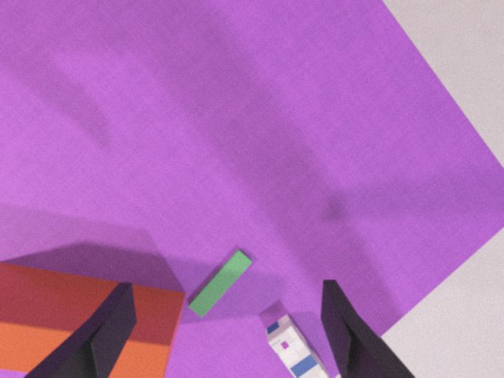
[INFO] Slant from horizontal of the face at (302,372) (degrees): 0
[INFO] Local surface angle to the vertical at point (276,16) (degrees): 90
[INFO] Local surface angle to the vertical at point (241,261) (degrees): 89
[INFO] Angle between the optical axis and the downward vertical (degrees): 8
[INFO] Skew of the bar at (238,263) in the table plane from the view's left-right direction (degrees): 48
